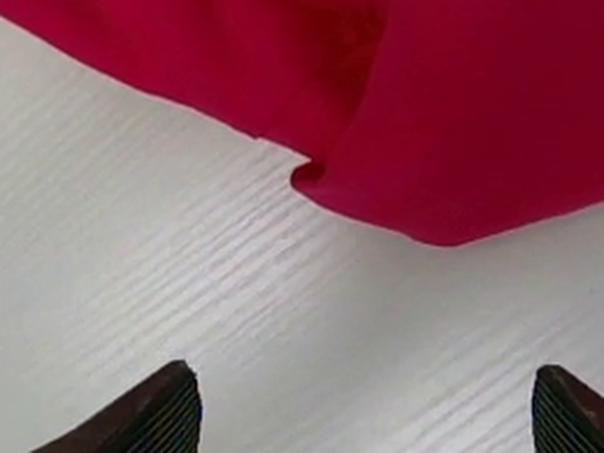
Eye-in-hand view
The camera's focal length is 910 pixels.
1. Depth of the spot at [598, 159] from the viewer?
247 millimeters
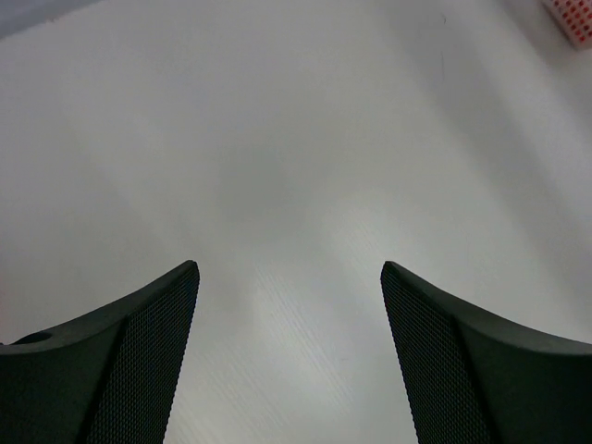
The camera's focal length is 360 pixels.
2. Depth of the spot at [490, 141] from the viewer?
479 millimeters
